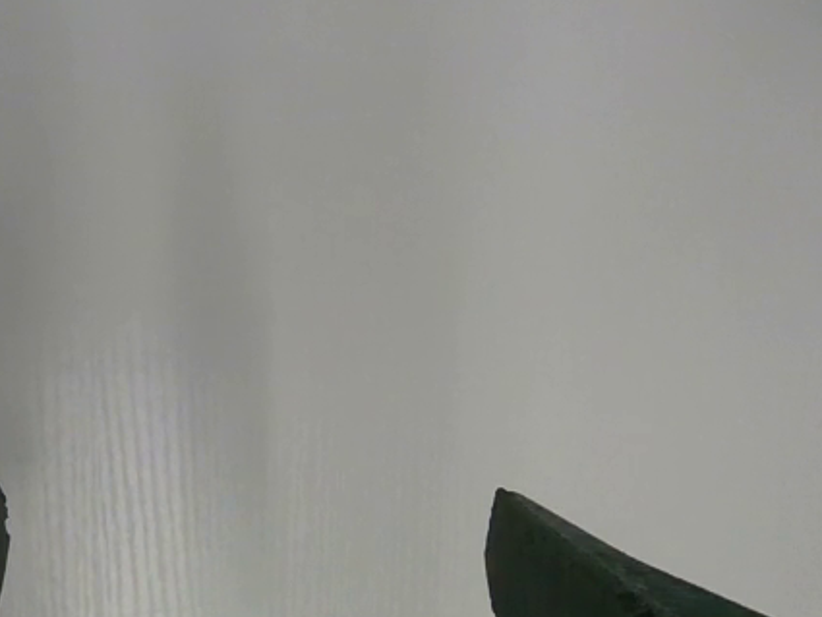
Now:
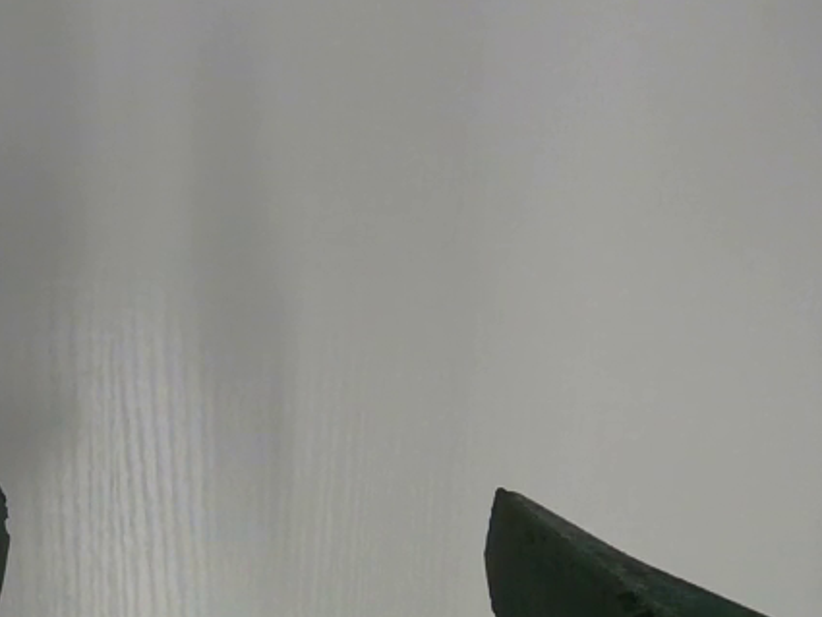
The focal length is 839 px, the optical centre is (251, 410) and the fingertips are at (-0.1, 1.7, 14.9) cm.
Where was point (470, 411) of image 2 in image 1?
[446, 413]
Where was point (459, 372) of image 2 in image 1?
[434, 377]
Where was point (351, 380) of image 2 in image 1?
[329, 383]
